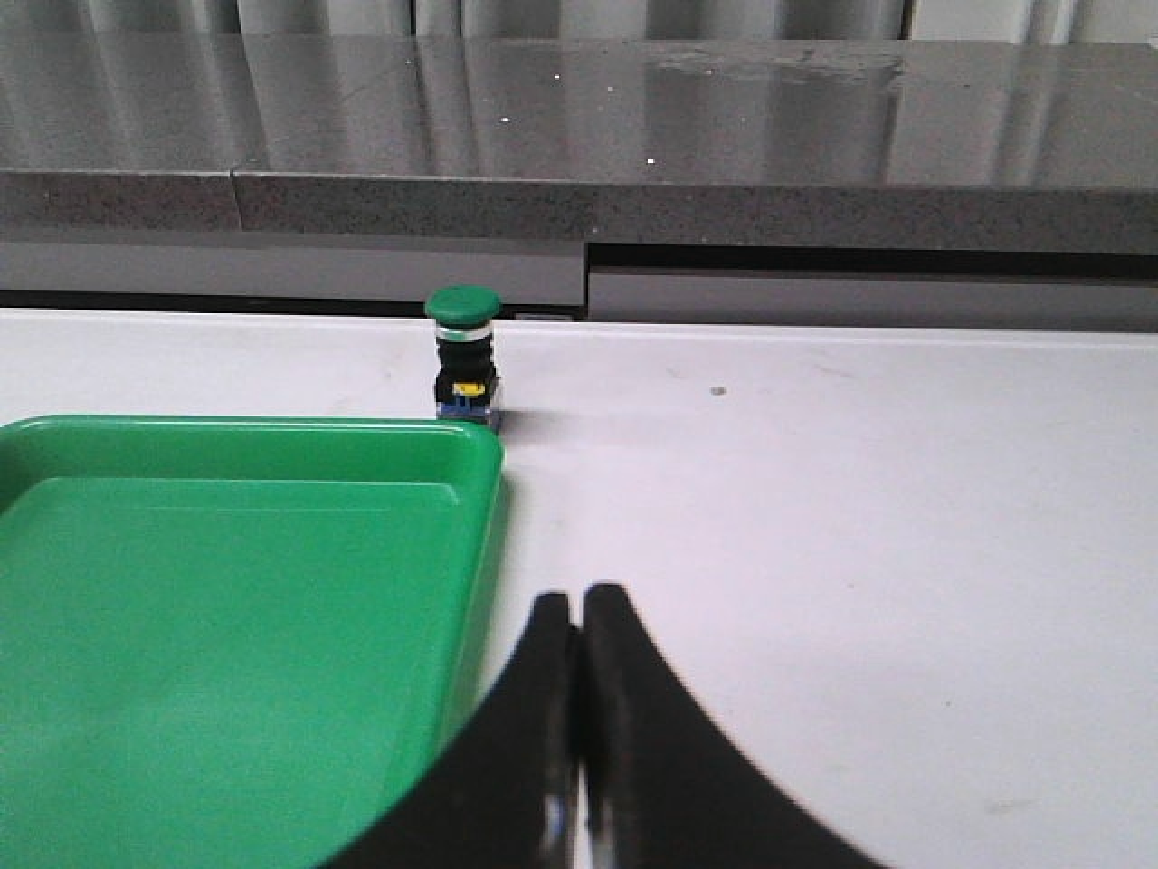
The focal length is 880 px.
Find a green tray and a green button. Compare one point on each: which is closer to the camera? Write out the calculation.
Green tray: pixel (243, 601), depth ~ 36.8 cm
Green button: pixel (456, 306), depth ~ 43.6 cm
Depths: 36.8 < 43.6
Answer: green tray
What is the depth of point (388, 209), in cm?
56.8
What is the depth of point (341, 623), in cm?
35.7
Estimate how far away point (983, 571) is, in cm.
38.1
